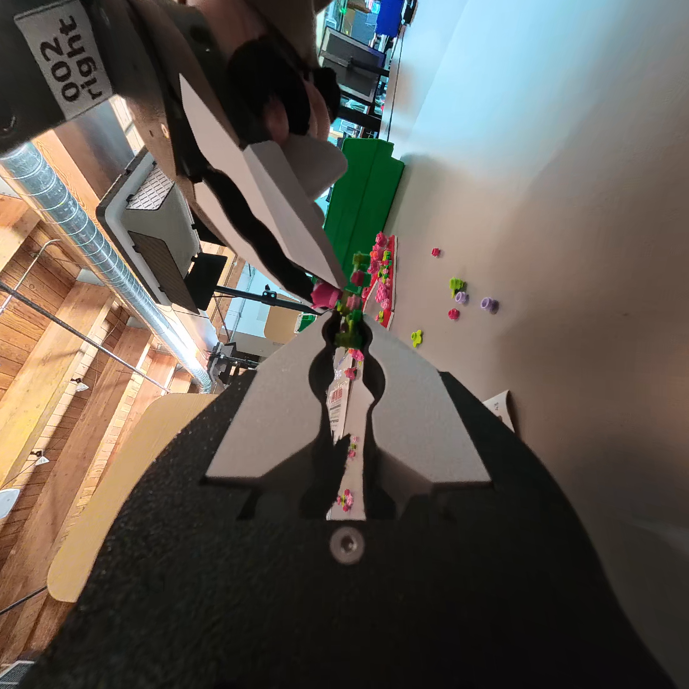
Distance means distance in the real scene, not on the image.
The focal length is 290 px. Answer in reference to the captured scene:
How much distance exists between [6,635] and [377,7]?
312.93 inches

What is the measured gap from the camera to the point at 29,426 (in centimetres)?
271.7

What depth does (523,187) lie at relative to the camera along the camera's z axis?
15.9 cm

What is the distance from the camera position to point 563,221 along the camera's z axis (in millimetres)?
126

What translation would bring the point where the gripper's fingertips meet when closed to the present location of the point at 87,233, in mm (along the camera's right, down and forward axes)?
(-2010, -856, 2107)

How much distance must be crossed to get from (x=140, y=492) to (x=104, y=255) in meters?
3.283

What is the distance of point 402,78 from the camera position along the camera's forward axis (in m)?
0.835

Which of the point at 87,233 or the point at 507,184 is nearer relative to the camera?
the point at 507,184

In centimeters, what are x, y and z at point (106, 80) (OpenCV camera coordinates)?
(-12.2, -13.6, 14.8)

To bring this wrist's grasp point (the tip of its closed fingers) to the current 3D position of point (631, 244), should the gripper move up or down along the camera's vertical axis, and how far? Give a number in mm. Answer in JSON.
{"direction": "up", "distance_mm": 18}

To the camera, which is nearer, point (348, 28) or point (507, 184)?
point (507, 184)

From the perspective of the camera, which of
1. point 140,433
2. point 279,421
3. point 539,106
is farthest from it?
point 140,433

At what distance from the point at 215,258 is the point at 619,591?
861mm

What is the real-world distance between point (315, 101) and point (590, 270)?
0.543 ft

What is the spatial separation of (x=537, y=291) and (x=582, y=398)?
2.10 inches

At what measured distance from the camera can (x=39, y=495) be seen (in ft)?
11.436

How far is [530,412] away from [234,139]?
161 millimetres

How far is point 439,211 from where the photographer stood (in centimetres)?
27.2

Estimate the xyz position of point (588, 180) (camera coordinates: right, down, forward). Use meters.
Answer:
(0.101, -0.067, 0.119)

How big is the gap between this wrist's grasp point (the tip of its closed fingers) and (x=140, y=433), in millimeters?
608

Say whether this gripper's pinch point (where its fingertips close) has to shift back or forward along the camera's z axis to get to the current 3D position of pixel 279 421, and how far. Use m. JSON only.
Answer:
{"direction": "back", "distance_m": 0.075}

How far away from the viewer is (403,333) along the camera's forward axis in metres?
0.289

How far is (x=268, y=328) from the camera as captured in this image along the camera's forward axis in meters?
2.016

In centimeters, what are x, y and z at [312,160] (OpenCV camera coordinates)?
(-1.6, -8.8, 13.9)

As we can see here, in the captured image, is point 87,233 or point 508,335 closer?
point 508,335

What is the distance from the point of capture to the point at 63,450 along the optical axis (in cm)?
368.4

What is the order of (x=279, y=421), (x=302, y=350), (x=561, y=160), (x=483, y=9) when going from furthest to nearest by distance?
1. (x=483, y=9)
2. (x=561, y=160)
3. (x=302, y=350)
4. (x=279, y=421)
